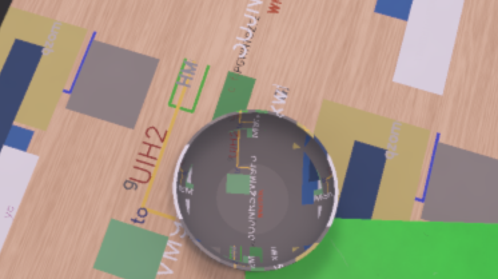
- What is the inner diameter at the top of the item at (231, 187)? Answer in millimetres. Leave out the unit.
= 140
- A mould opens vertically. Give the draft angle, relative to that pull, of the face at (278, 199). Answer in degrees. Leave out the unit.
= 90
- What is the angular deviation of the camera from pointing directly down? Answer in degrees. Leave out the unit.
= 17
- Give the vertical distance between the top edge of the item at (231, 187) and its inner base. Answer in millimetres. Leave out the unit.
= 46
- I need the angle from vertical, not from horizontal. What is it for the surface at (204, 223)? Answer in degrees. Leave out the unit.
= 54
